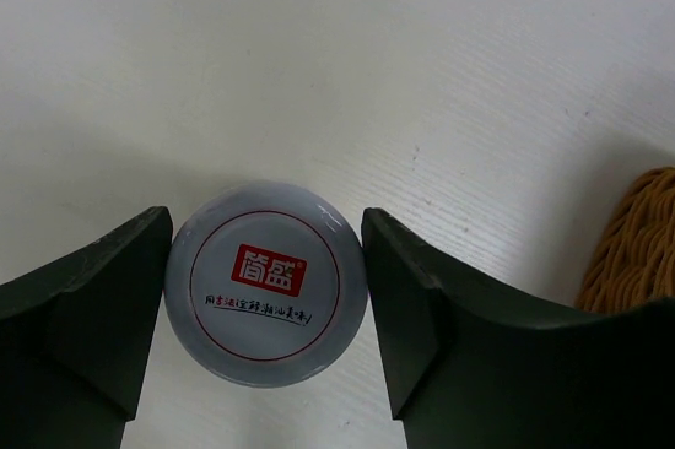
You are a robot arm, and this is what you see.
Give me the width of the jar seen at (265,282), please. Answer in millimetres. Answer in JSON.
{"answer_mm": 60}
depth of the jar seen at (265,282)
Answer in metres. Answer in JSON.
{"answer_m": 0.140}
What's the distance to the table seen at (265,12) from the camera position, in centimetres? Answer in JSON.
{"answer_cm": 25.2}
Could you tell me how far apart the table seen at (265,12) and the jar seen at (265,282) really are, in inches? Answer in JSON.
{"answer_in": 6.3}
